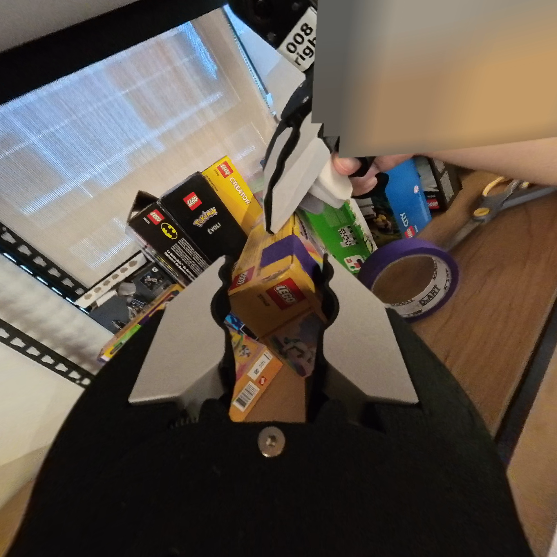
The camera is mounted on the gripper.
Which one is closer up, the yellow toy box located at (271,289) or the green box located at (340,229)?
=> The yellow toy box
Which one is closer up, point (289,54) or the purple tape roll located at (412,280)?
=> Point (289,54)
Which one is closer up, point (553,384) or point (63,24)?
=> Point (553,384)
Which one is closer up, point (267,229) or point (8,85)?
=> Point (267,229)
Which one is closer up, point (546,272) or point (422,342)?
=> Point (422,342)
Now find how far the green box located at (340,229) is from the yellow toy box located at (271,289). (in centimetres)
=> 26.5 cm
